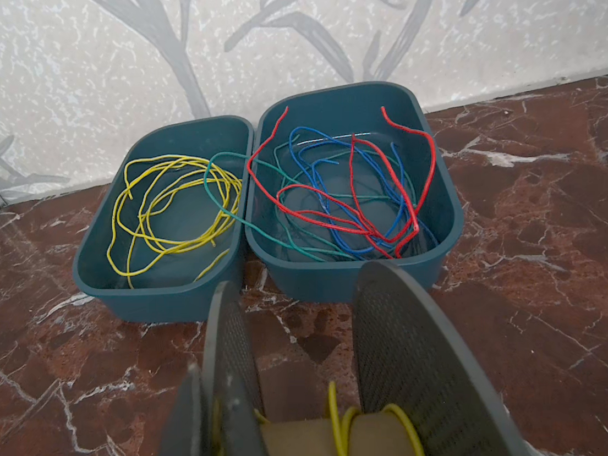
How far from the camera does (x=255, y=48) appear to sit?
0.449m

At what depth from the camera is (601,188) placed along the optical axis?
396 mm

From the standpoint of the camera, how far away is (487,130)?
46.7 centimetres

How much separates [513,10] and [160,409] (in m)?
0.545

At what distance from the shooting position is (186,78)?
1.503 feet

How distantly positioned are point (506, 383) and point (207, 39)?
1.386 feet

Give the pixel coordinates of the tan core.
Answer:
[300,452]

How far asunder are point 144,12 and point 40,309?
347mm

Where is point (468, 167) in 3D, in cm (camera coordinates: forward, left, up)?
(43.3, -16.2, 6.2)

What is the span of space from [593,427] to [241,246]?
24.1cm

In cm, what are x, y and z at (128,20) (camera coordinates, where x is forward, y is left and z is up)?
(39.6, 21.3, 23.7)

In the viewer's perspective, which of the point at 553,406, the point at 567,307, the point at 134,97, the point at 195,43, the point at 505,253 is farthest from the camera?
the point at 134,97

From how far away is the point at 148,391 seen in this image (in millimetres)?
305

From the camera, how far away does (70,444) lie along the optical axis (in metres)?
0.281

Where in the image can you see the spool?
[426, 373]

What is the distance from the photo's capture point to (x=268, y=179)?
1.280ft

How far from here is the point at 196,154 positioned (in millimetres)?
472

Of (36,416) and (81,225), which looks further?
(81,225)

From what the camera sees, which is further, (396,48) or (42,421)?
(396,48)
